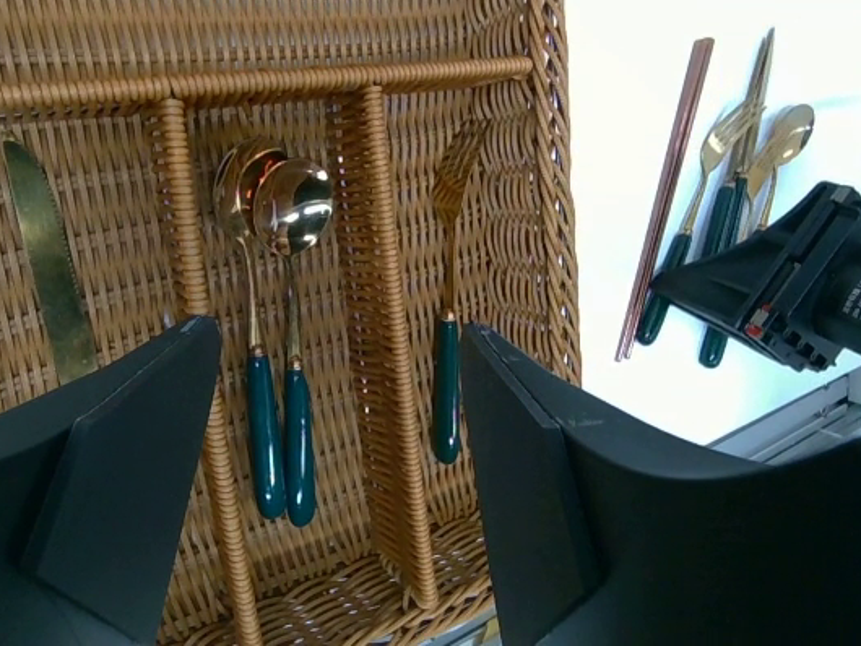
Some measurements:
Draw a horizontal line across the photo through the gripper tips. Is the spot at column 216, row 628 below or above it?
below
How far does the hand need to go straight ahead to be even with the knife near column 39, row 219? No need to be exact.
approx. 4 in
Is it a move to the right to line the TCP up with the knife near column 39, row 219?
no
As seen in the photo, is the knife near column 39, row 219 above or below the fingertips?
above
